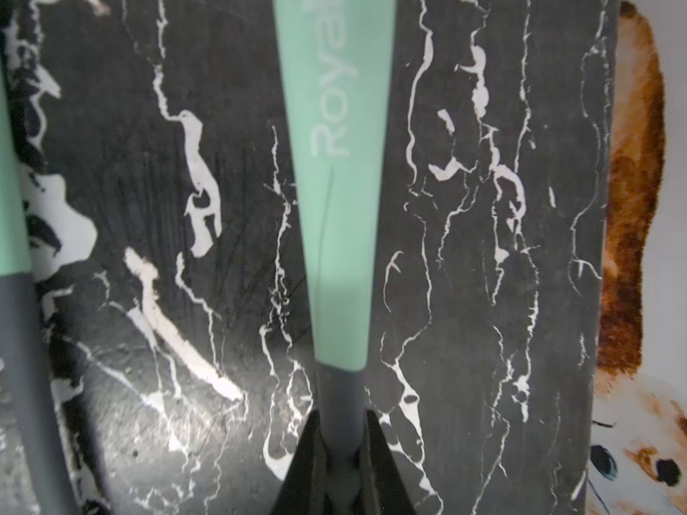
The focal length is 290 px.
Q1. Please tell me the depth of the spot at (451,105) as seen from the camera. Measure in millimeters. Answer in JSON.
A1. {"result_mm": 131}

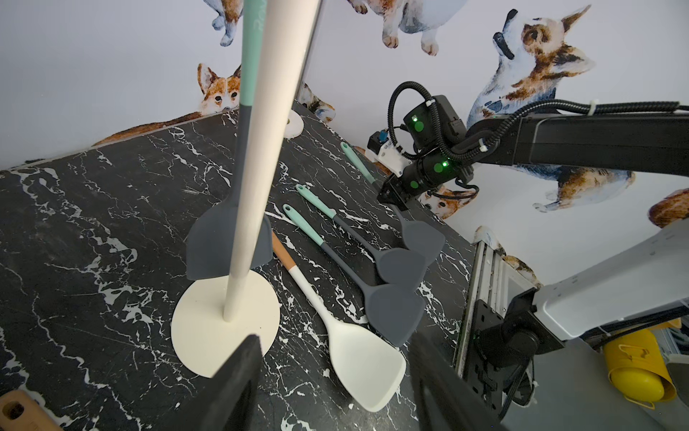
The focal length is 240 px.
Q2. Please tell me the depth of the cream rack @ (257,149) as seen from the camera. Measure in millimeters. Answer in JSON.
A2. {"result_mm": 132}

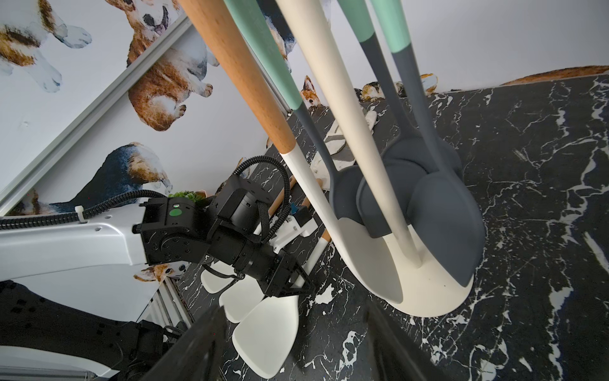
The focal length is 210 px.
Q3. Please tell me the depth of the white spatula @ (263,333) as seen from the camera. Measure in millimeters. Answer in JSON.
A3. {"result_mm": 364}

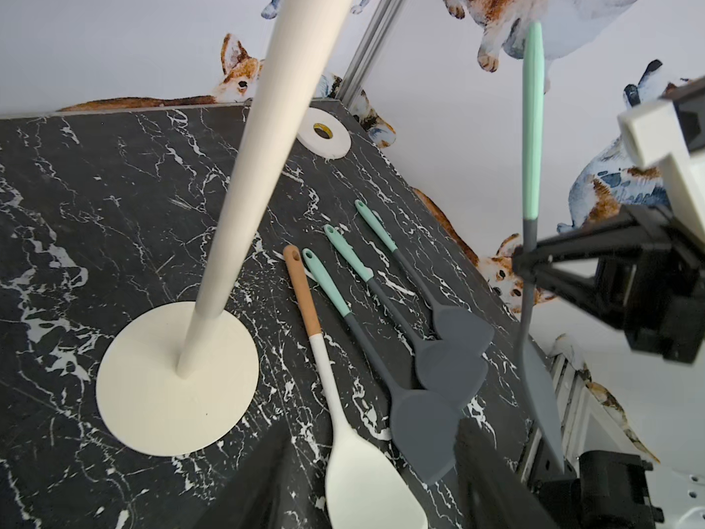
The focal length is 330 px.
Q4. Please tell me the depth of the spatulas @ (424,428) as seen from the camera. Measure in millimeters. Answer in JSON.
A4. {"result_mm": 409}

